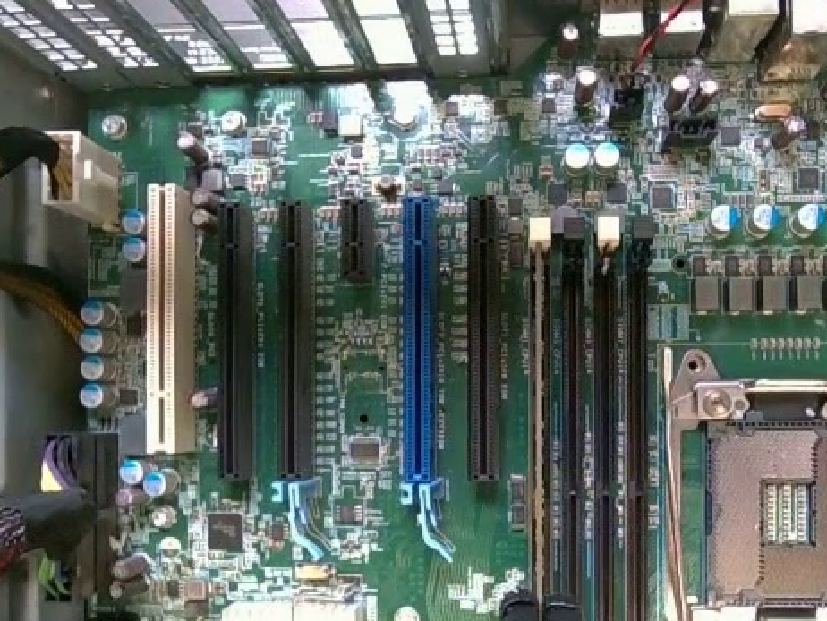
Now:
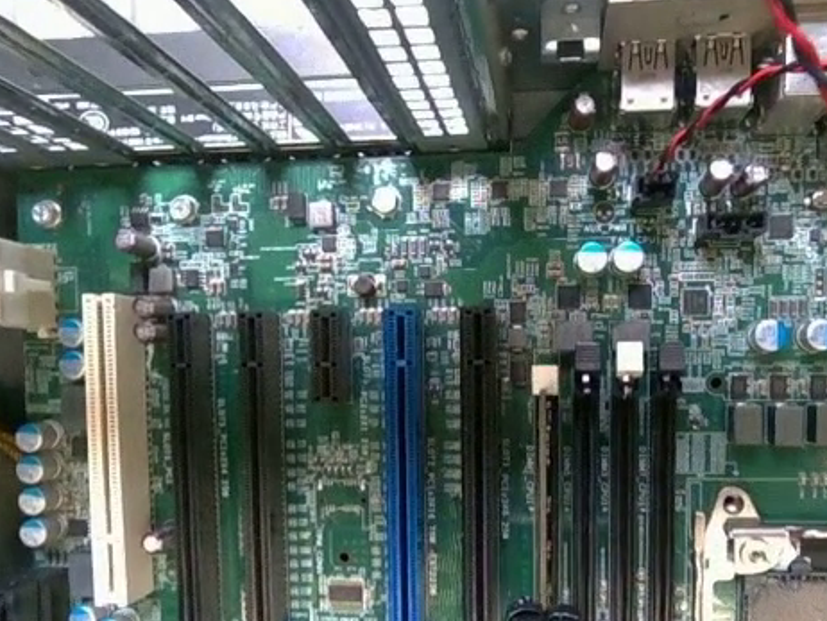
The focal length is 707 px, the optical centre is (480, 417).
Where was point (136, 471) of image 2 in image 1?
[187, 339]
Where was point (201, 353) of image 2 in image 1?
[246, 237]
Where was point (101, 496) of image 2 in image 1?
[155, 357]
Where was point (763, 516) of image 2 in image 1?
[721, 374]
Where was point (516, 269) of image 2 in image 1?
[514, 171]
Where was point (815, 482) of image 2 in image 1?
[764, 345]
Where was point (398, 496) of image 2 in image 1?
[413, 356]
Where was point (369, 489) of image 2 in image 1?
[387, 358]
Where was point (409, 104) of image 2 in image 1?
[431, 16]
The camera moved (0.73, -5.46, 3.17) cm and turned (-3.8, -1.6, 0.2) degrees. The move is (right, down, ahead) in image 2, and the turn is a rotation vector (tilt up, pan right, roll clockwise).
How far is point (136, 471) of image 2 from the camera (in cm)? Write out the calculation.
In image 1: (187, 339)
Lens distortion: small
Corrected for the turn = (187, 339) rotated by (3.8, 1.6, -0.2) degrees = (207, 293)
Disparity in y = 293 - 471 = -178 px
Pixels from centre = 293 - 417 = -124 px
Depth = (focal length · move down - pixels from centre · move ahead) / disparity = (707 · (-5.46) - (-124) · 3.17) / (-178) = (-3860.22 - (-393.08)) / (-178) = -3467.14 / (-178) = 19.5 cm
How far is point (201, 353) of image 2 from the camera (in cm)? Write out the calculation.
In image 1: (246, 237)
Lens distortion: small
Corrected for the turn = (246, 237) rotated by (3.8, 1.6, -0.2) degrees = (263, 189)
Disparity in y = 189 - 353 = -164 px
Pixels from centre = 189 - 417 = -228 px
Depth = (focal length · move down - pixels from centre · move ahead) / disparity = (707 · (-5.46) - (-228) · 3.17) / (-164) = (-3860.22 - (-722.76)) / (-164) = -3137.46 / (-164) = 19.1 cm
